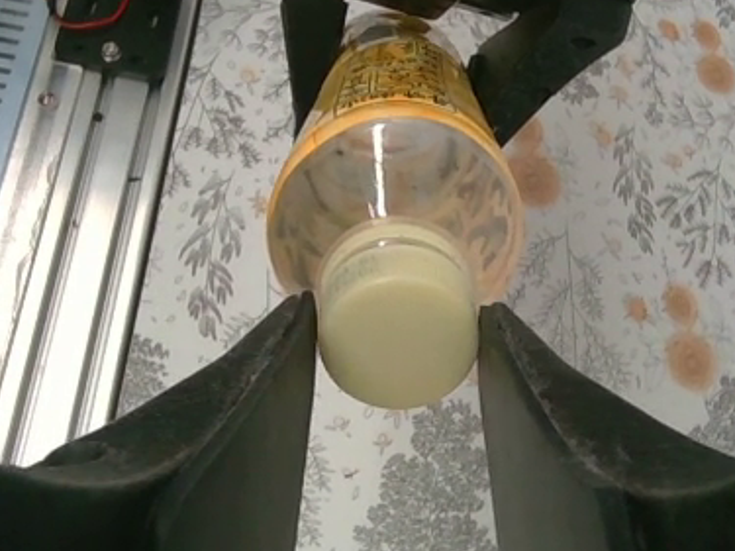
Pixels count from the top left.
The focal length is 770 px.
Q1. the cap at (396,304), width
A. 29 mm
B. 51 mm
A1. A. 29 mm

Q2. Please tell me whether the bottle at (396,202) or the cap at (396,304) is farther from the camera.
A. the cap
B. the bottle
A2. B. the bottle

